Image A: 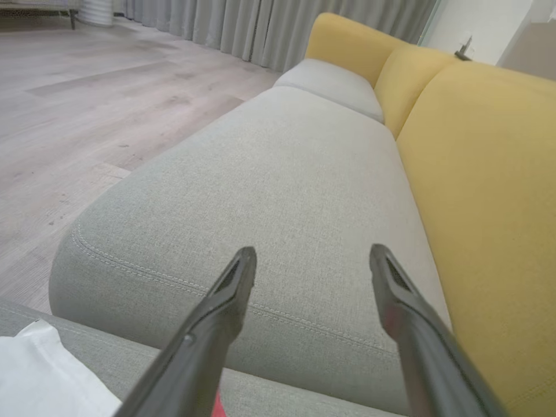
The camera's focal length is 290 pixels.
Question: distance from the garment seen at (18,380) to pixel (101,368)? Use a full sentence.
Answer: The real-world distance between the garment seen at (18,380) and pixel (101,368) is approximately 4.8 centimeters.

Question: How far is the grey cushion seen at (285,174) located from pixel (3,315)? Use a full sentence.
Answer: A straight line from the grey cushion seen at (285,174) to pixel (3,315) would be 41.3 centimeters long.

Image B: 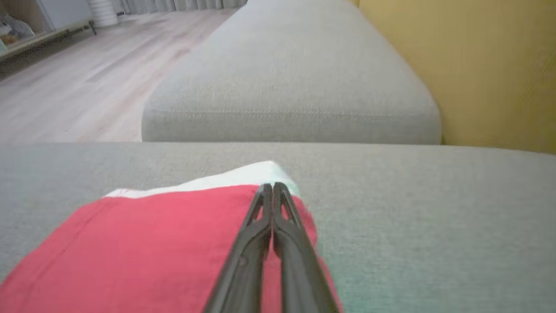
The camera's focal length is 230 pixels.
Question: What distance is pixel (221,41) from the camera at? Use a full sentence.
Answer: Relative to the camera, pixel (221,41) sits at a depth of 61.3 centimeters.

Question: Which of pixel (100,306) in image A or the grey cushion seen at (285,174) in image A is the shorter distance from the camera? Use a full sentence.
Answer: Pixel (100,306) in image A and the grey cushion seen at (285,174) in image A differ in depth, and the closer of them is pixel (100,306) in image A.

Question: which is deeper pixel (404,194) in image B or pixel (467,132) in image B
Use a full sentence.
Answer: Ranking pixel (404,194) in image B and pixel (467,132) in image B by depth, the farther comes out as pixel (467,132) in image B.

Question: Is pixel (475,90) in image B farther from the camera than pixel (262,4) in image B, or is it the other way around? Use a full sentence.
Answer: Out of pixel (475,90) in image B and pixel (262,4) in image B, the one further from the camera is pixel (262,4) in image B.

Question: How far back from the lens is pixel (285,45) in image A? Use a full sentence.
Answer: From the lens, pixel (285,45) in image A is about 301.8 centimeters away.

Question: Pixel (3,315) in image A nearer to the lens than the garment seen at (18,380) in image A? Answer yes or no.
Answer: no

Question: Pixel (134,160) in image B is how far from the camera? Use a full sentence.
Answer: Measured from the camera, pixel (134,160) in image B is 23.6 centimeters away.

